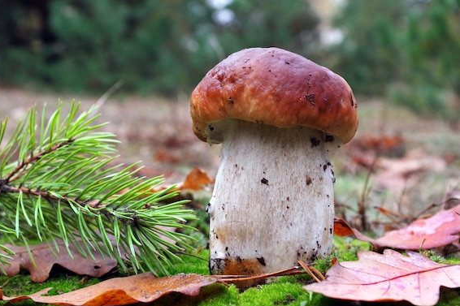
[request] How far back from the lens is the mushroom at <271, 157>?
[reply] 338 mm
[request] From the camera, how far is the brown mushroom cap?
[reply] 309 mm
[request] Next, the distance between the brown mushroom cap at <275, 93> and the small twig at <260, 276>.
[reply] 95 mm
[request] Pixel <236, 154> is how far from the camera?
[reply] 345 mm
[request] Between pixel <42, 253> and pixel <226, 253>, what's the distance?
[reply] 110 mm
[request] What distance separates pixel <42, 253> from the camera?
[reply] 360 mm
